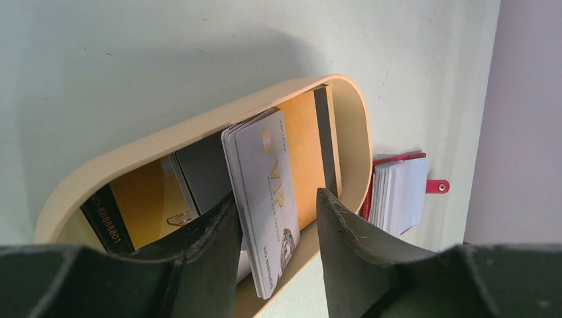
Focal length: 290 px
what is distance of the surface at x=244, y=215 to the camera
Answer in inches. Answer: I'd estimate 5.0 inches.
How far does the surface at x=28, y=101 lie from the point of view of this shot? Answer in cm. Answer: About 10.7 centimeters.
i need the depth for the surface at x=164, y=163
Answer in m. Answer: 0.127 meters from the camera.
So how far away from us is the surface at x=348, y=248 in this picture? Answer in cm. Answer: Maybe 7.6 centimeters.
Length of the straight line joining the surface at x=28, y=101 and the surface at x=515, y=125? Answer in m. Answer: I'd say 0.815 meters.
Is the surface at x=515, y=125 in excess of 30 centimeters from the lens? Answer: Yes.
